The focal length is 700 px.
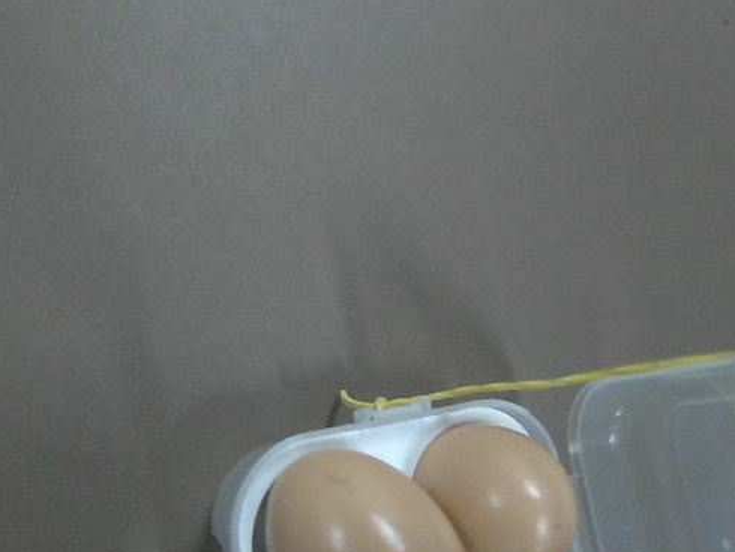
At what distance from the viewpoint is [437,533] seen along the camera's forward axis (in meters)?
0.167

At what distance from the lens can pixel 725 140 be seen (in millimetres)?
343

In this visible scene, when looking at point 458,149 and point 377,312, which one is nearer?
point 377,312

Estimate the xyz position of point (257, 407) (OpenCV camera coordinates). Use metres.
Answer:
(-0.034, 0.041, 0.218)

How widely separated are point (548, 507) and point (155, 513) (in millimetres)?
109

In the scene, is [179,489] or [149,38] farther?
[149,38]

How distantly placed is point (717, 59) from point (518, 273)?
18.4 centimetres

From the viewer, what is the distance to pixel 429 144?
0.886 feet

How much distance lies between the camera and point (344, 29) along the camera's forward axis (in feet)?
0.877

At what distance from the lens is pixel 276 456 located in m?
0.181

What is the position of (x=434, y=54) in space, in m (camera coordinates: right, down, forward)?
(0.027, -0.090, 0.282)

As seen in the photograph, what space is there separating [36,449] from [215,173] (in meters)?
0.100

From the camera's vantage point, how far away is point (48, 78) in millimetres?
217

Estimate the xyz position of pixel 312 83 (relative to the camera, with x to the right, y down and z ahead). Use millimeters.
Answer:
(-20, -71, 255)

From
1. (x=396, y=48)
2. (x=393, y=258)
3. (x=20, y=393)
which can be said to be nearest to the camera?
(x=20, y=393)

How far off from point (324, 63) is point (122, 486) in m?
0.161

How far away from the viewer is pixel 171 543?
19.9 cm

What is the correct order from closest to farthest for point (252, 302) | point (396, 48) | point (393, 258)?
point (252, 302)
point (393, 258)
point (396, 48)

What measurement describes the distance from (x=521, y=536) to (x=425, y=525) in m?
0.029

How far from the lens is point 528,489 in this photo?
0.182 m

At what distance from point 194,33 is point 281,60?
0.032m

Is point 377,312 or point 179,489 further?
point 377,312

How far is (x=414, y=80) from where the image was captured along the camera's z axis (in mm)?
275
